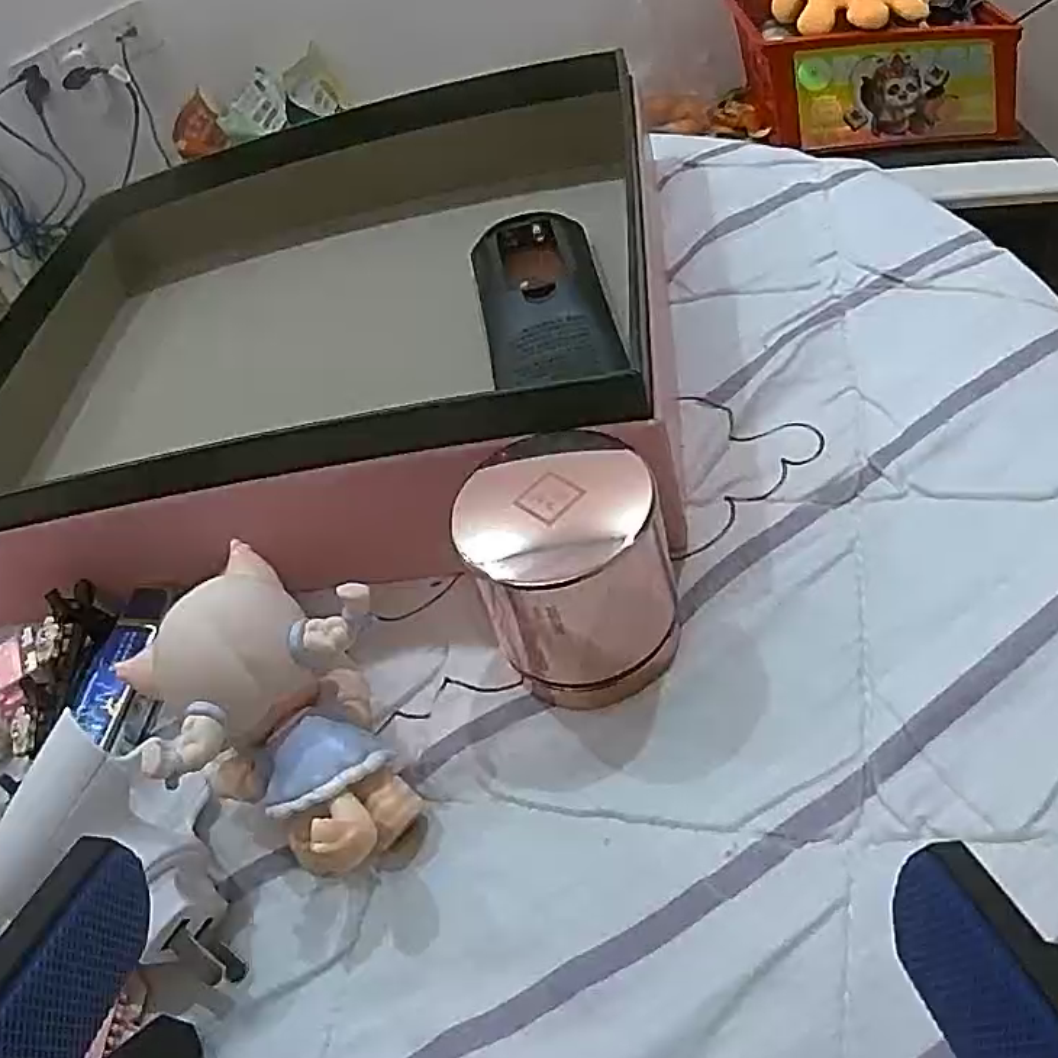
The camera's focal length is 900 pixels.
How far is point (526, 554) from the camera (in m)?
0.19
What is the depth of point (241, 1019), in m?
0.19
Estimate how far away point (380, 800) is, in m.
0.20
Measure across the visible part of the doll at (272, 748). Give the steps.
Actual size ≈ 7.4 cm
Edge pixels: (225, 570), (303, 865)
Apparent size = √((303 − 225)² + (865 − 570)²) = 305 px
